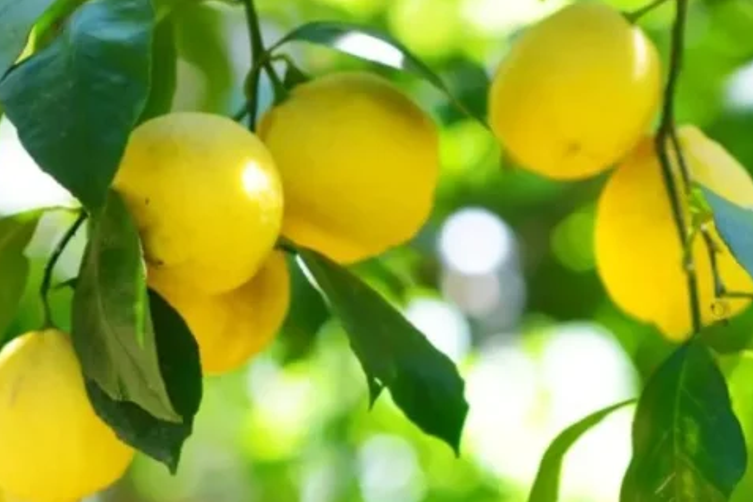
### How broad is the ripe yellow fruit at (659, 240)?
about 0.051m

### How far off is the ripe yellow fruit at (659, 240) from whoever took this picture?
about 0.891m

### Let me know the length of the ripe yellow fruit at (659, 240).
about 0.080m

